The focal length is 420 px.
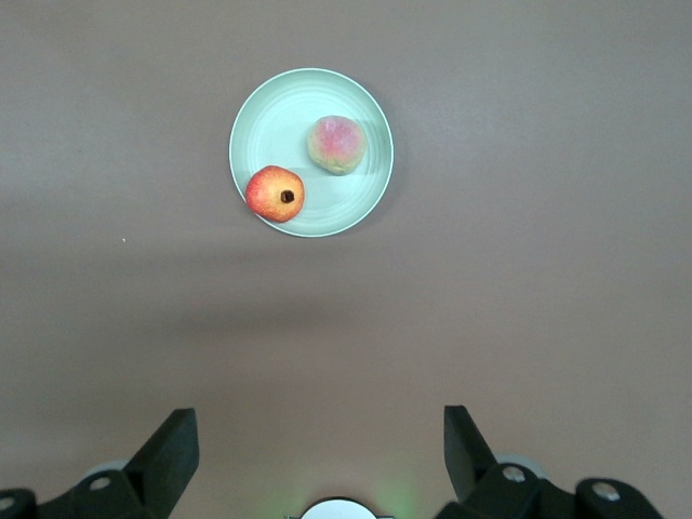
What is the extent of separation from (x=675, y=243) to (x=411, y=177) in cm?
39.2

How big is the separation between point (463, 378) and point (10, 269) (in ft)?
2.38

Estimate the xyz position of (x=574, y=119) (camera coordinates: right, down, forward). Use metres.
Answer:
(0.310, -0.194, 0.569)

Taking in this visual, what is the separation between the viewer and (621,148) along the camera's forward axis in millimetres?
574

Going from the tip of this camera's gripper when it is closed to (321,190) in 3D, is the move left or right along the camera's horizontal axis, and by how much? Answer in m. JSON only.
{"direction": "left", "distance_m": 0.028}

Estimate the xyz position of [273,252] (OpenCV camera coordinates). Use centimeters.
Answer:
(-11.3, -1.3, 62.4)

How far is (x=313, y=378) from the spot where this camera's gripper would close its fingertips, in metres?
0.51

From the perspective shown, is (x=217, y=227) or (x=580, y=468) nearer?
(x=217, y=227)

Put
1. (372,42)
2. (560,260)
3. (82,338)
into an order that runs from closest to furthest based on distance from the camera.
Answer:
(372,42), (560,260), (82,338)

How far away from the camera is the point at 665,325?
2.035ft

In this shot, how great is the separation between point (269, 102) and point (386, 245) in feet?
0.85

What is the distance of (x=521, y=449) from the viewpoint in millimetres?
670

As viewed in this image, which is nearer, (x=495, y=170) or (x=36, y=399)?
(x=495, y=170)

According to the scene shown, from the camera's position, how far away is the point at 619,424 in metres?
0.66

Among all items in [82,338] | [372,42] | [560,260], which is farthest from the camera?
[82,338]

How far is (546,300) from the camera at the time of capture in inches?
24.42

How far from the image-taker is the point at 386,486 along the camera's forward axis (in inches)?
27.26

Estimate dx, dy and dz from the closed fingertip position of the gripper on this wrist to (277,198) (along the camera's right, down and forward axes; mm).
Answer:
(-80, -140, 369)

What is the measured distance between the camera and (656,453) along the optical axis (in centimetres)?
66.2

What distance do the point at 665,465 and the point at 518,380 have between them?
28.3 cm

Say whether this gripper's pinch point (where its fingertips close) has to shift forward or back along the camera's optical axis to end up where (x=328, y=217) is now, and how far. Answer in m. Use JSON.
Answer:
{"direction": "forward", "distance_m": 0.436}

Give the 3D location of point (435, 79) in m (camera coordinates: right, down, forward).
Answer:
(0.118, -0.247, 0.566)

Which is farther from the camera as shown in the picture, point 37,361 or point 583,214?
point 37,361

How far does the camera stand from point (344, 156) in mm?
524

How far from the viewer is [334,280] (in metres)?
0.63

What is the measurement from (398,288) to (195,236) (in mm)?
313

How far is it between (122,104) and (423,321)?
538mm
